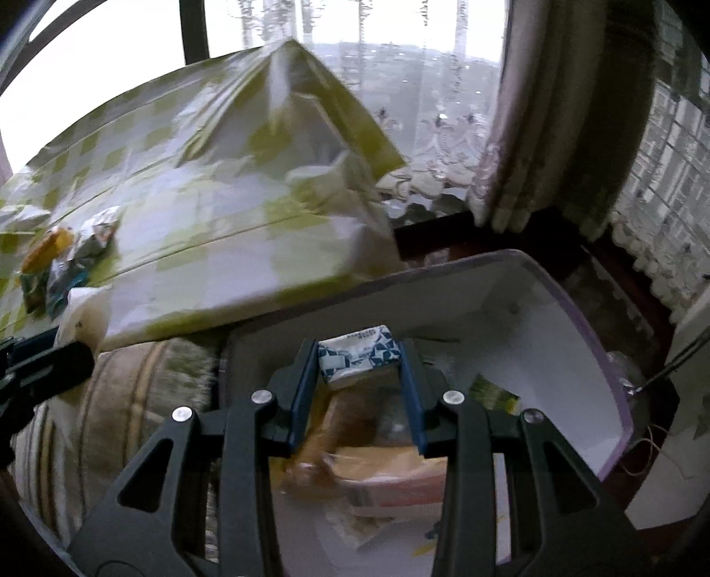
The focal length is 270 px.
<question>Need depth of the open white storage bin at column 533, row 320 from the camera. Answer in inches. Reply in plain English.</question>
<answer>Roughly 10.4 in from the viewpoint.</answer>
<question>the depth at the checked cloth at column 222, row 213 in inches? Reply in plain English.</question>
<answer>9.7 in.</answer>
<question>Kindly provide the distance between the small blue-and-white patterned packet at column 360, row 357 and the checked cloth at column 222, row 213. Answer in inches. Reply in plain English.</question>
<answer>8.5 in or so.</answer>
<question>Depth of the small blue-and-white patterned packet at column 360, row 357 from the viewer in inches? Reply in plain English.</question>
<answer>The small blue-and-white patterned packet at column 360, row 357 sits about 4.4 in away.</answer>
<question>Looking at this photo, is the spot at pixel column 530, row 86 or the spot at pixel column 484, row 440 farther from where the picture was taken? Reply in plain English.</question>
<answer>The spot at pixel column 530, row 86 is further.</answer>
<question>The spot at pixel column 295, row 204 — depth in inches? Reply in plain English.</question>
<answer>9.7 in.</answer>
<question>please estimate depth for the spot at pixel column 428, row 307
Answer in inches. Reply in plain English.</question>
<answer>11.2 in from the camera.</answer>
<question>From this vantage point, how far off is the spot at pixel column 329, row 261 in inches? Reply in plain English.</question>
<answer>8.1 in from the camera.</answer>
